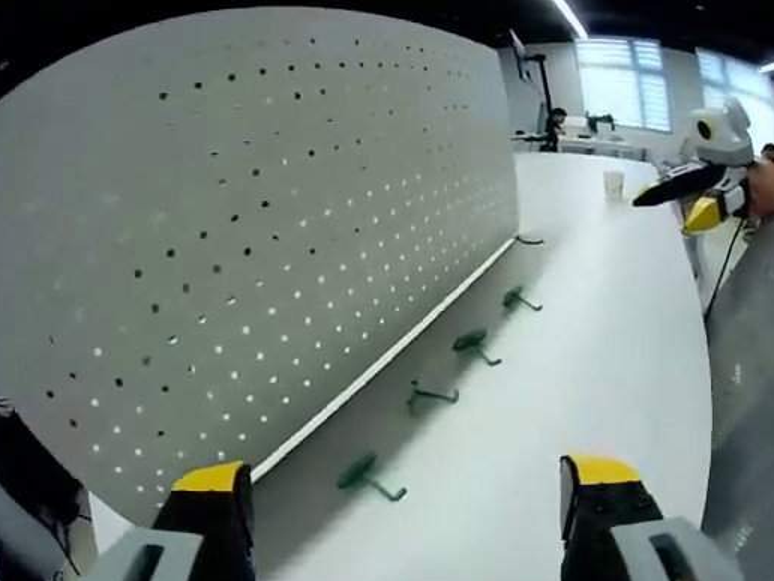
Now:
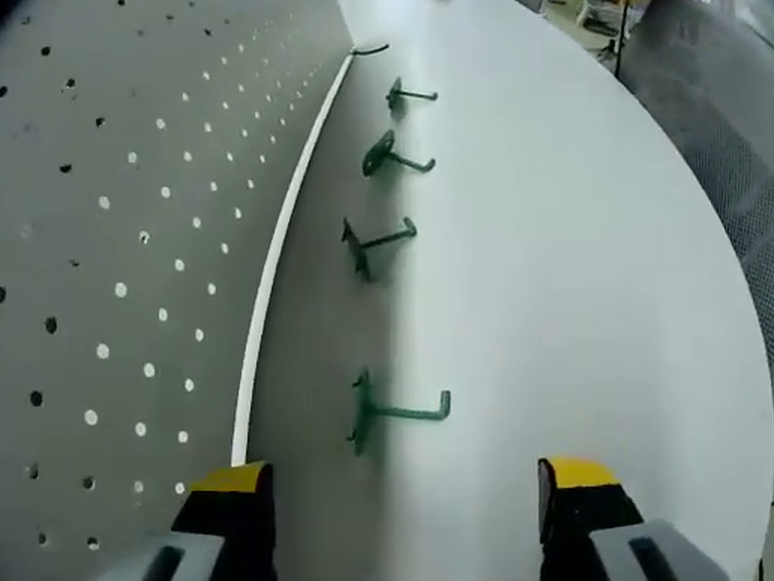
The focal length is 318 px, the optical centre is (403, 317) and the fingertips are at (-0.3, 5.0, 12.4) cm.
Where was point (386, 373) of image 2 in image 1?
[384, 464]
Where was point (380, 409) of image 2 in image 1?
[367, 478]
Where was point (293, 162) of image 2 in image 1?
[416, 318]
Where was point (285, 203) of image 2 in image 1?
[392, 349]
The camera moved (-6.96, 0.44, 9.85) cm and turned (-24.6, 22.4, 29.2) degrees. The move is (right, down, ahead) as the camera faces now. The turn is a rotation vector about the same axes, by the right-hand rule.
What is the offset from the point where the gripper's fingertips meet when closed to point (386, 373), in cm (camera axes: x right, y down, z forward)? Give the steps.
Match in image 1: (384, 464)
Lens distortion: too large to triangulate
Estimated depth ≈ 16.3 cm
Right of the camera = (x − centre x) × depth ÷ focal length = (386 − 403) × 16.3 ÷ 318 = -0.9 cm
Down from the camera = (y − centre y) × depth ÷ focal length = (373 − 317) × 16.3 ÷ 318 = 2.9 cm
Offset = (right, down, depth) − fingertips = (-0.9, 2.9, 16.3) − (-0.3, 5.0, 12.4) = (-0.6, -2.1, 3.9) cm
Would closing now pinch that exact spot? no
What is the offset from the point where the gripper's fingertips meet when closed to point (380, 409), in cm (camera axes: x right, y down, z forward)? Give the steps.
Match in image 1: (367, 478)
Lens distortion: too large to triangulate
Estimated depth ≈ 15.6 cm
Right of the camera = (x − centre x) × depth ÷ focal length = (380 − 403) × 15.6 ÷ 318 = -1.1 cm
Down from the camera = (y − centre y) × depth ÷ focal length = (409 − 317) × 15.6 ÷ 318 = 4.5 cm
Offset = (right, down, depth) − fingertips = (-1.1, 4.5, 15.6) − (-0.3, 5.0, 12.4) = (-0.8, -0.5, 3.2) cm
Would closing now pinch that exact spot? no
